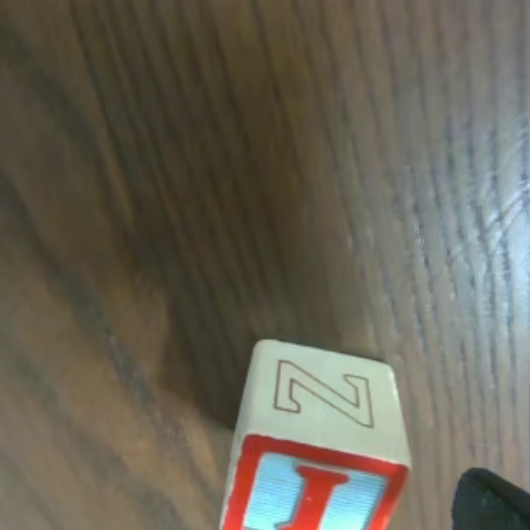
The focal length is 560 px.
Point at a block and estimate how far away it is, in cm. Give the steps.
Pixel: (317, 466)
Endpoints: (234, 438), (407, 473)
Span in pixels = √((407 − 234)² + (473 − 438)²) = 177 px
Real span ≈ 3.0 cm
Depth = focal length × real span / span in pixels = 560 × 3.0 / 177 = 9.5 cm
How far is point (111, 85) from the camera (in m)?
0.100
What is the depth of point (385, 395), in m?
0.111
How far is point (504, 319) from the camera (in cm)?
11.1
